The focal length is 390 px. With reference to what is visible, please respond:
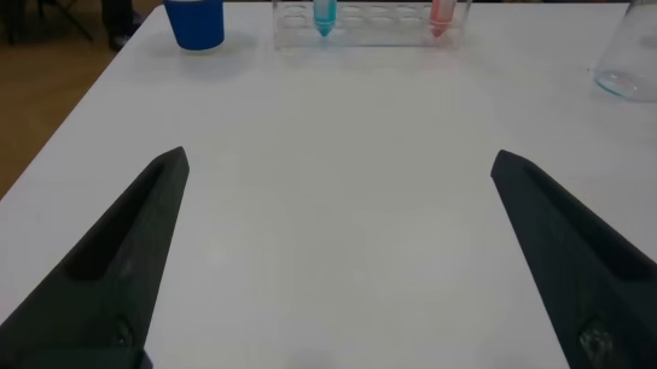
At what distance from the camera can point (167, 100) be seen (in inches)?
15.50

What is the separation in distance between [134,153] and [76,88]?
1751 mm

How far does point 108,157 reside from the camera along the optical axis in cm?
32.8

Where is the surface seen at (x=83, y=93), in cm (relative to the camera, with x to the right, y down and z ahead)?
(-110.8, -41.4, 169.6)

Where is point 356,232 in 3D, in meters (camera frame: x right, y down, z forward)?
(0.020, 0.034, 0.281)

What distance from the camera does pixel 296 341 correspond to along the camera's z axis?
0.222 metres

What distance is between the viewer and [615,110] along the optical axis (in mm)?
411

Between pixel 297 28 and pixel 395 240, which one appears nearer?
pixel 395 240

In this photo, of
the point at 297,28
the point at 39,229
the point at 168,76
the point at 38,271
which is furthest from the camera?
the point at 297,28

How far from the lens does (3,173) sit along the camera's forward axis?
4.312 feet

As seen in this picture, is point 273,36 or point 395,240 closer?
point 395,240

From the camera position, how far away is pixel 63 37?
210.0cm

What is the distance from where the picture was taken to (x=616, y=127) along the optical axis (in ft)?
1.276

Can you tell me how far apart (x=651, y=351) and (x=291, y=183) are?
26.0 centimetres

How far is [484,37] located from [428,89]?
0.172 m

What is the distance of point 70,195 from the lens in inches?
11.60

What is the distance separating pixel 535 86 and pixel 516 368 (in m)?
0.332

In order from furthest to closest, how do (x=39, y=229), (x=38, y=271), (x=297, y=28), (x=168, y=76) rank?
(x=297, y=28), (x=168, y=76), (x=39, y=229), (x=38, y=271)

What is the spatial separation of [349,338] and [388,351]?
0.022 m

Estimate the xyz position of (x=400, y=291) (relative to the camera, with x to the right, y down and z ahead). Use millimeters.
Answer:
(45, 67, 249)

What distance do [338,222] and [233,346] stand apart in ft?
0.364

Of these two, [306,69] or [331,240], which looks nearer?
[331,240]

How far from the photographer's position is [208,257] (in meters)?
0.260
